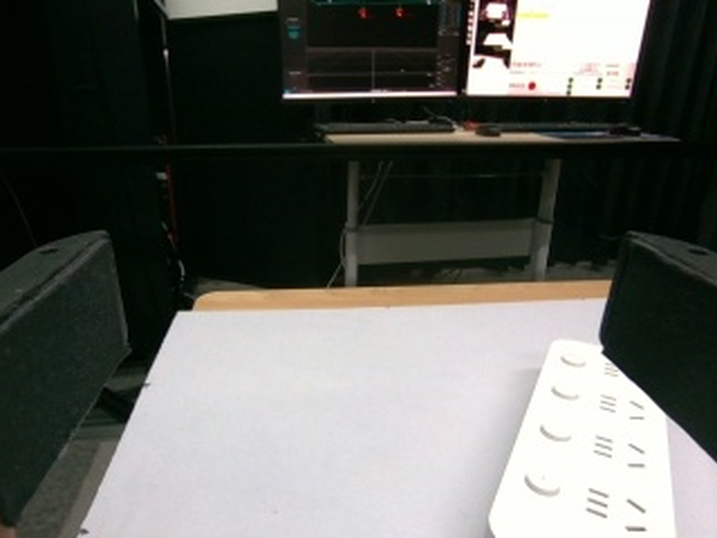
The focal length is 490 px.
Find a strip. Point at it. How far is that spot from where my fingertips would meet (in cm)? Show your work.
Where the fingertips would meet: pixel (371, 296), depth ≈ 11.2 cm
Strip: pixel (592, 447), depth ≈ 24.1 cm
Ahead = object depth - fingertip depth = 24.1 - 11.2 = 12.9 cm
Right of the fingertips ≈ 12.3 cm
Down from the fingertips ≈ 8.3 cm
Straight-line distance = sqrt(ahead^2 + right^2 + down^2) = sqrt(12.9^2 + 12.3^2 + 8.3^2) = 19.7 cm
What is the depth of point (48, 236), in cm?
130.4
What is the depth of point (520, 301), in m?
0.53
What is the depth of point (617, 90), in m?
1.75
